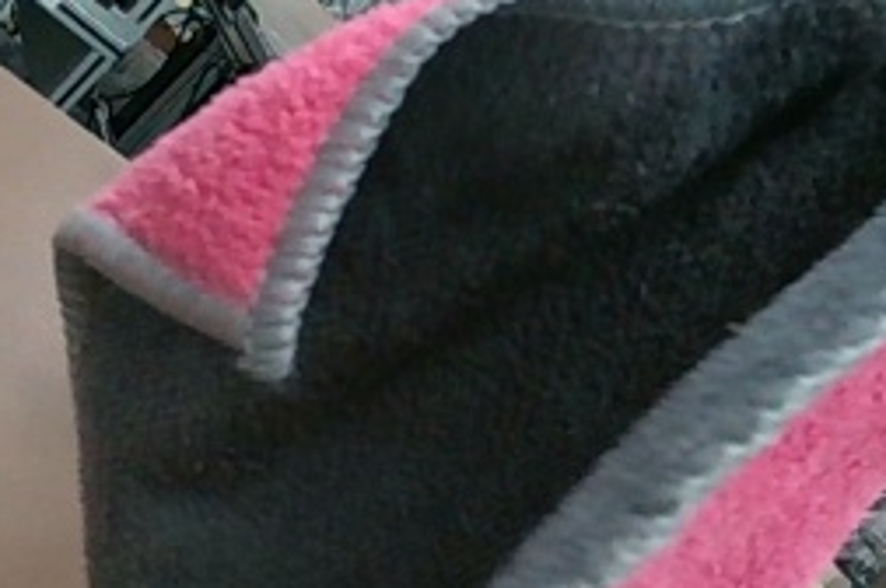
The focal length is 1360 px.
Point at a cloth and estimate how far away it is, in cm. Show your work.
Pixel: (506, 348)
Endpoints: (291, 61), (844, 534)
Apparent size = √((844 - 291)² + (534 - 61)²) = 728 px
Actual size ≈ 10.4 cm
Distance from the camera = focal length · actual size / apparent size = 1360 · 10.4 / 728 = 19.4 cm
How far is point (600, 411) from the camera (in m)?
0.192
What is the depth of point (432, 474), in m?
0.196
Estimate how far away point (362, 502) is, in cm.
19.8
